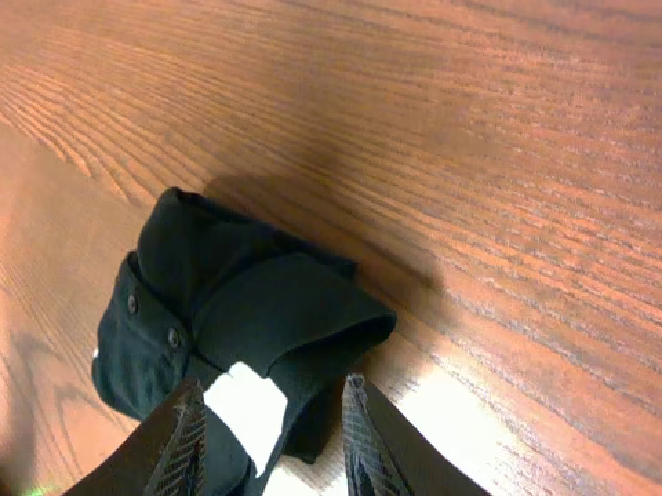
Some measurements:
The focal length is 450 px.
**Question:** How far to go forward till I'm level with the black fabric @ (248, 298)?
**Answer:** About 133 mm

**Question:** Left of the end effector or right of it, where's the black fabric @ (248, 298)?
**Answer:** Left

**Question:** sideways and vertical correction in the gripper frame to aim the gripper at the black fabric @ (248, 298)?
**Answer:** 12 mm to the left, 53 mm down

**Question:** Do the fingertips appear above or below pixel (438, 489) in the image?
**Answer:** Above

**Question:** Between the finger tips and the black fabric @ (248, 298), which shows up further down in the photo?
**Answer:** The finger tips

